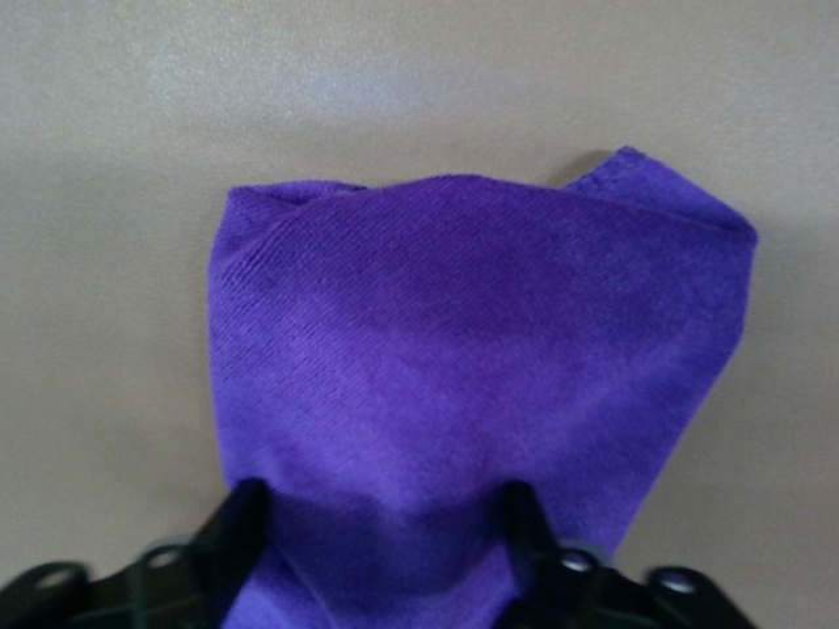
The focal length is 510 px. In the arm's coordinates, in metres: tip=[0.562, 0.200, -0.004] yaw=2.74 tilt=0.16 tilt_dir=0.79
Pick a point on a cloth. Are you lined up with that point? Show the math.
Cloth: at (485, 329)
Spot straight below the gripper: (389, 501)
Error right in the picture ≈ 0.028 m
Error up in the picture ≈ 0.065 m
Picture right, in the arm's axes = (cos(yaw), sin(yaw)) = (cos(2.74), sin(2.74)) = (-0.920, 0.391)
Picture up, in the arm's axes = (-sin(yaw), cos(yaw)) = (-0.391, -0.920)
Move = error right × picture right + error up × picture up = 0.028 × (-0.920, 0.391) + 0.065 × (-0.391, -0.920) = (-0.051, -0.049) m
Target = tip + move = (0.562, 0.200) + (-0.051, -0.049) = (0.511, 0.151) m
Distance to move = √((-0.051)² + (-0.049)²) = 0.071 m
Lined up (within 0.02 m)? 0.071 ≥ 0.02, so no
